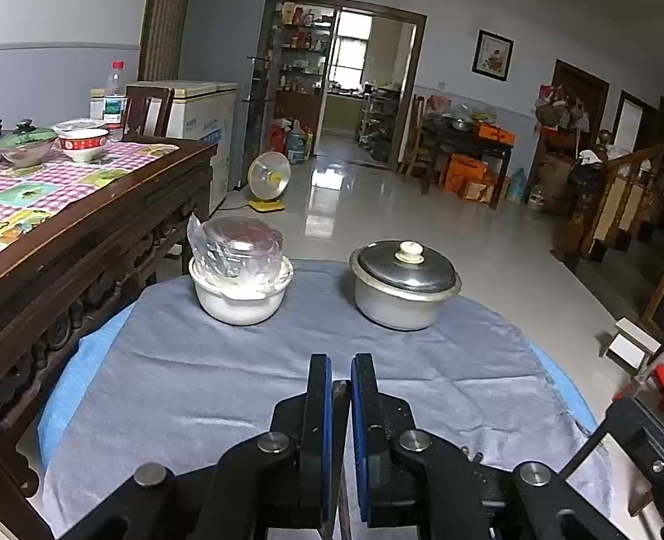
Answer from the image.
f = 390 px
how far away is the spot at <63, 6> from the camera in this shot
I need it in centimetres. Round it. approx. 117 centimetres
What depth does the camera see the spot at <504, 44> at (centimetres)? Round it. approx. 392 centimetres
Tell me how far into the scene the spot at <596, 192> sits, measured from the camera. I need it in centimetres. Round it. approx. 269 centimetres
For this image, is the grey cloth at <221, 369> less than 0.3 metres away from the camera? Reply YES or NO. NO
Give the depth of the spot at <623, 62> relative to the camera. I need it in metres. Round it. approx. 3.76 metres
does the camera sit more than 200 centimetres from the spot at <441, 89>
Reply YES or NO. YES
